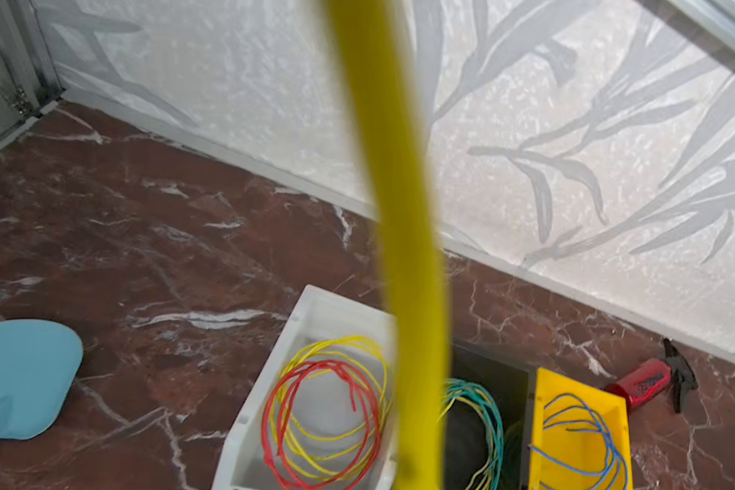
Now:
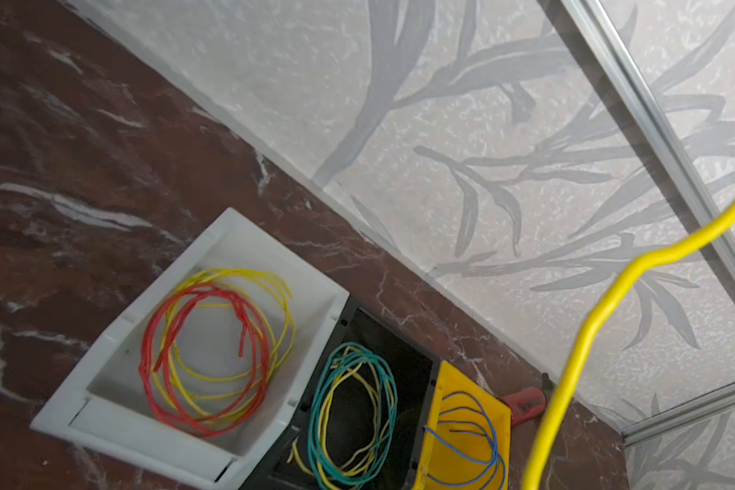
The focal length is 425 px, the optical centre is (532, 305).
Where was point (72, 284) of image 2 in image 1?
[216, 385]
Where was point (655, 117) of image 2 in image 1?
[730, 11]
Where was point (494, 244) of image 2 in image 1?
[576, 219]
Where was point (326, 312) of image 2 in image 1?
hidden
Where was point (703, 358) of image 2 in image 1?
out of view
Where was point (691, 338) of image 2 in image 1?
out of view
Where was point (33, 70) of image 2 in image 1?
[154, 211]
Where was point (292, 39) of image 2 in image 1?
[329, 92]
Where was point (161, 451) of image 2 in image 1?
out of view
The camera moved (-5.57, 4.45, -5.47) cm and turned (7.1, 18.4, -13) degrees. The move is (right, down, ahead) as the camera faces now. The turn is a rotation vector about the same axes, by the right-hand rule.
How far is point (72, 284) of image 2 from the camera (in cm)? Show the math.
Same point in image 1: (216, 385)
Lens distortion: small
Without the rotation = (216, 385) rotated by (-7.1, -18.4, 13) degrees = (-115, 359)
Shift in x = -115 - 72 = -187 px
Pixels from centre = -115 - 532 = -647 px
Depth = (focal length × move right - pixels from centre × move ahead) / shift = (425 × (-5.57) - (-647) × (-5.47)) / (-187) = (-2367.25 - 3539.09) / (-187) = -5906.34 / (-187) = 31.6 cm
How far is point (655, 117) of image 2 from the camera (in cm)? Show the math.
Same point in image 1: (730, 11)
Lens distortion: small, but non-square pixels can throw off triangulation
Estimated depth ≈ 49.0 cm
